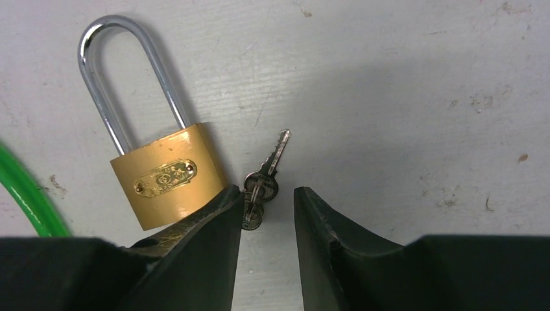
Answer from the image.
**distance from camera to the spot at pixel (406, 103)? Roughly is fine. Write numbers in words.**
Fourteen centimetres.

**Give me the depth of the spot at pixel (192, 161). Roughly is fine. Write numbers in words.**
Fifteen centimetres.

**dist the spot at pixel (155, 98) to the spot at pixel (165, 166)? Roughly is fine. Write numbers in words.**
Four centimetres.

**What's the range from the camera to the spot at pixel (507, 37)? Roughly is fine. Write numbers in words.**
Thirteen centimetres.

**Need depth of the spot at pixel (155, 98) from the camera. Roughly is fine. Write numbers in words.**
Sixteen centimetres.

